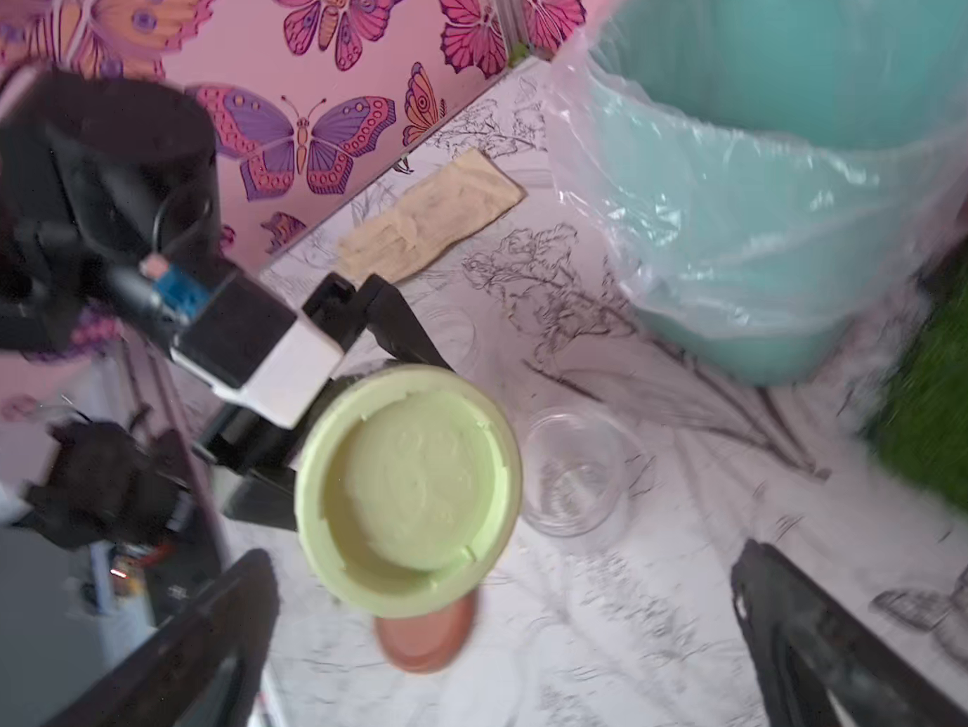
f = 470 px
Input: What lateral offset separates the teal bin at <787, 107> from the gripper's fingertips? In m, please.
Output: 0.239 m to the right.
Input: lateral delta fingertips to the light green lid at <412, 467>
In m, please.
Output: 0.037 m to the left.
Input: how far the brown lid at <421, 643> from gripper fingers
In m, please.
Output: 0.339 m.
Input: Where along the depth axis is the teal bin at <787, 107>, counting from the camera? In m, please.
Output: 0.409 m.
Input: How much distance separates the camera from the light green lid at <412, 467>? In m, please.
Output: 0.179 m.
